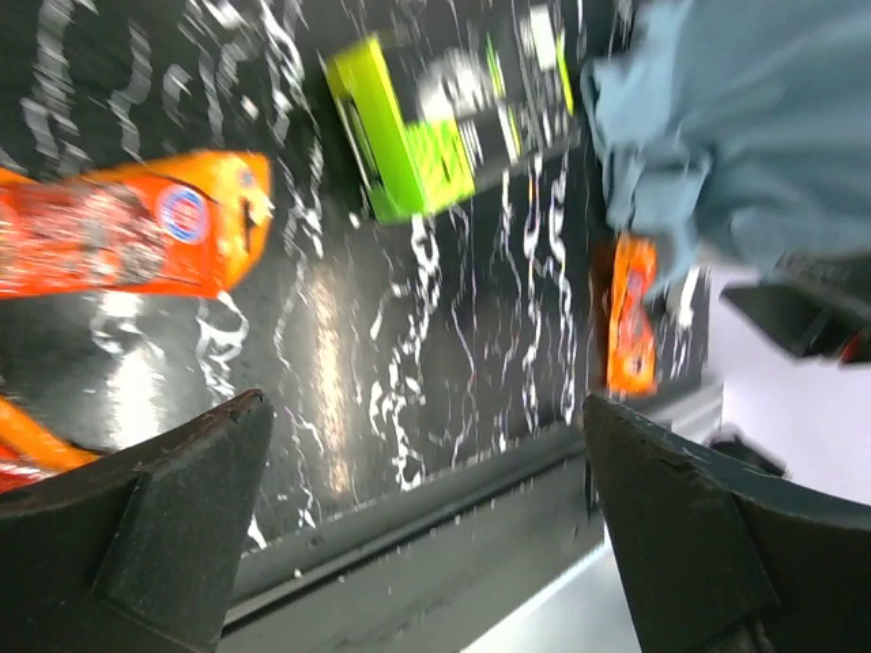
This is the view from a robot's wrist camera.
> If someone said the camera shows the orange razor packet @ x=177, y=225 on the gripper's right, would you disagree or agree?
Disagree.
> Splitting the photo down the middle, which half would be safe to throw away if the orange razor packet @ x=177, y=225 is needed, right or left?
Right.
